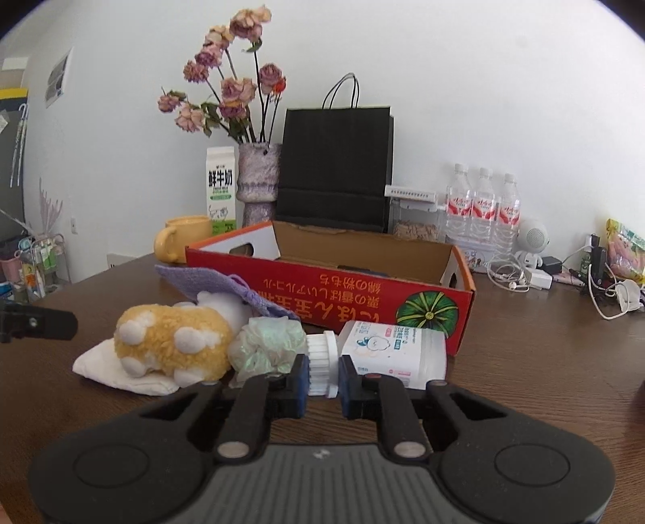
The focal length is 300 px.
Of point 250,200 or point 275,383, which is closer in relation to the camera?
point 275,383

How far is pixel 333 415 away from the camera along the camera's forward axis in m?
0.20

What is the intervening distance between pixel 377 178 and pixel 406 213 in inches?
3.86

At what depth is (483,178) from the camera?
58.7 cm

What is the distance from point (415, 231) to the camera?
23.49 inches

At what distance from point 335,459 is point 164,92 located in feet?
3.92

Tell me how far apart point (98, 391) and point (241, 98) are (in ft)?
2.01

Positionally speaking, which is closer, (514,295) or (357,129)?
(514,295)

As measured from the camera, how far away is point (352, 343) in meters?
0.22

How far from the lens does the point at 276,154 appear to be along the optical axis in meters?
0.66

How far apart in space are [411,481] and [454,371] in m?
0.23

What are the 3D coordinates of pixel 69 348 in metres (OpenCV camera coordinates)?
(-0.273, 0.062, 0.232)

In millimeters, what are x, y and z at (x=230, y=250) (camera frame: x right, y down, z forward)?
(-134, -59, 419)

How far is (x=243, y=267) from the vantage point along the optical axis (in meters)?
0.31

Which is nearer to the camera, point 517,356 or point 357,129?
point 517,356

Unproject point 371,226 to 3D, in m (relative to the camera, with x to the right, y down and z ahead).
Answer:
(0.103, -0.138, 0.629)

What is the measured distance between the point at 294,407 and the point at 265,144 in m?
0.68

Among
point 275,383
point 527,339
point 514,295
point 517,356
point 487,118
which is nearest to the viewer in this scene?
point 275,383

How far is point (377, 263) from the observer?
0.49 m

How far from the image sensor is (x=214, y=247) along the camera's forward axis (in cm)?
38.5

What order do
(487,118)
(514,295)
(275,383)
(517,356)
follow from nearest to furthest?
1. (275,383)
2. (517,356)
3. (514,295)
4. (487,118)

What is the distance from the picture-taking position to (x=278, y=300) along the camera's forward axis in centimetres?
31.5

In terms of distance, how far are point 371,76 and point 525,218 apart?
0.52m
